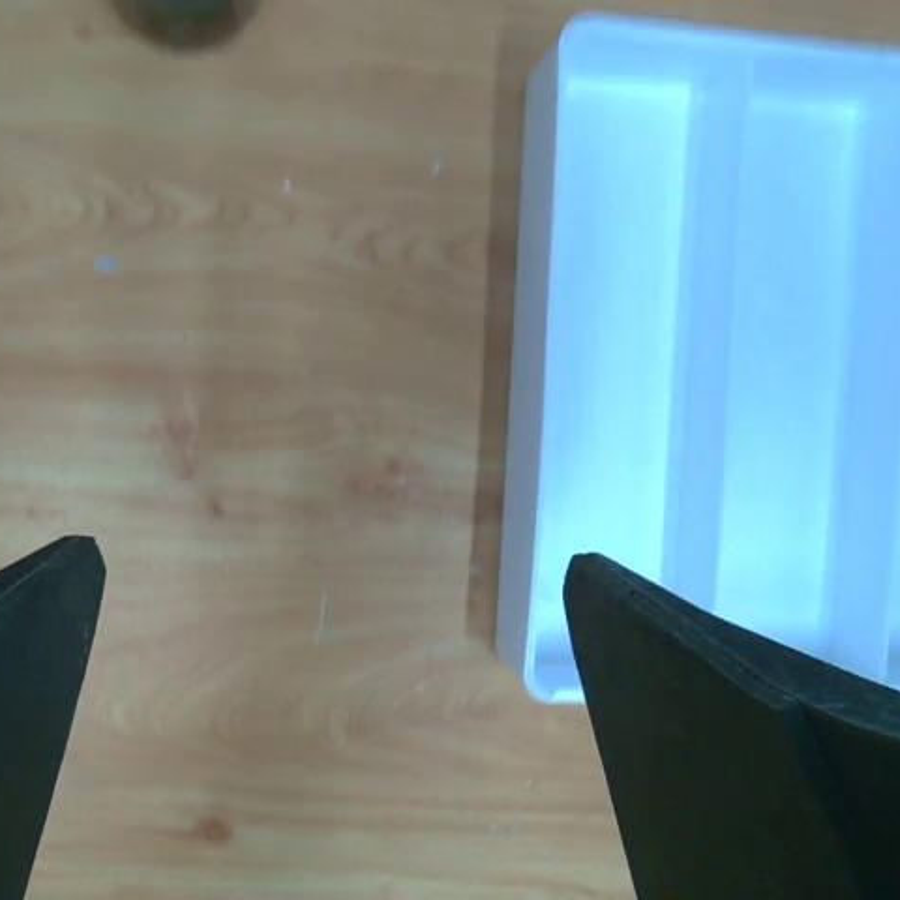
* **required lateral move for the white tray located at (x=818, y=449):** Right.
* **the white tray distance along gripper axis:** 16.4 cm.
